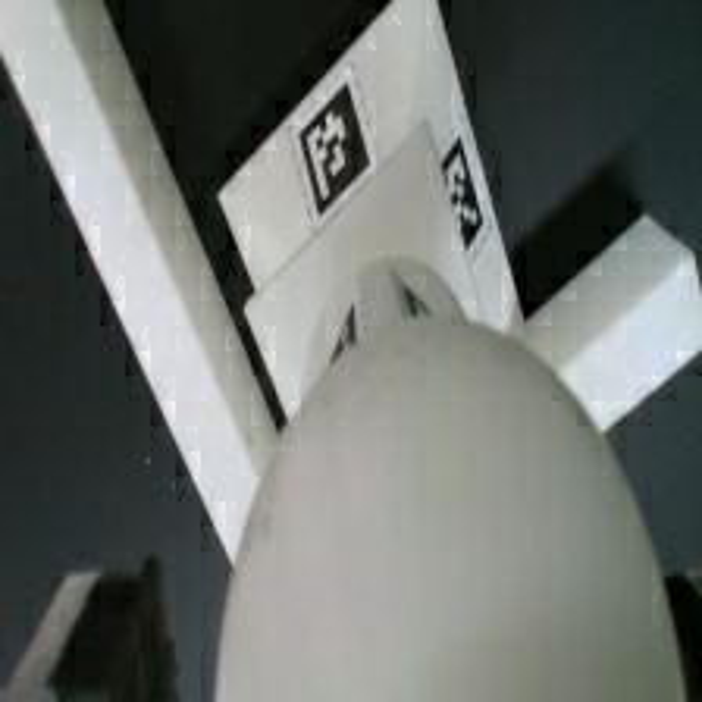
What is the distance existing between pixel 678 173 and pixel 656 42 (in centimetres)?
3.0

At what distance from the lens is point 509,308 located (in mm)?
188

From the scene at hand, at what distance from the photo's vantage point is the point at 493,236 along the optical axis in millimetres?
184

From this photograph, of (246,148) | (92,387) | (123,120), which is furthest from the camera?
(92,387)

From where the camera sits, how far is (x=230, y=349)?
0.593 feet

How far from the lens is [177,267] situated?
0.167 m

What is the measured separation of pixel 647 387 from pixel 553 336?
0.032 meters

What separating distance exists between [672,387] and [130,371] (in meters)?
0.225

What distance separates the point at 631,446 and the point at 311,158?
0.498 ft

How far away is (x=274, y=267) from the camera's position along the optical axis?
0.187 meters

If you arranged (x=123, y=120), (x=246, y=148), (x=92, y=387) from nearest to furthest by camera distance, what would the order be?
(x=123, y=120), (x=246, y=148), (x=92, y=387)

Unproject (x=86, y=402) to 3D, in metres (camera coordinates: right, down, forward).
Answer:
(-0.113, 0.013, 0.208)

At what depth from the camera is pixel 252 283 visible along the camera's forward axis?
0.196m

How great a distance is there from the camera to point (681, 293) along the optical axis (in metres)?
0.167

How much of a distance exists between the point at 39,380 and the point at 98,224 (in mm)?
73

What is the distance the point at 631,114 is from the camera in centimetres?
18.3

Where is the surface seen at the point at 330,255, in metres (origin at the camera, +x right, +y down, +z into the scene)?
(-0.007, -0.013, 0.131)

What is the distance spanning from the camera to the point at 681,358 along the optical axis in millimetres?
171

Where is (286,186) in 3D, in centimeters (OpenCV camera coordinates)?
(-2.5, -3.3, 18.0)

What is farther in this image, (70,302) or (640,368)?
(70,302)

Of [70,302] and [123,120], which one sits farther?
[70,302]

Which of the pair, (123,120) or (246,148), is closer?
(123,120)

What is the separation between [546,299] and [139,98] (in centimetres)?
15.9
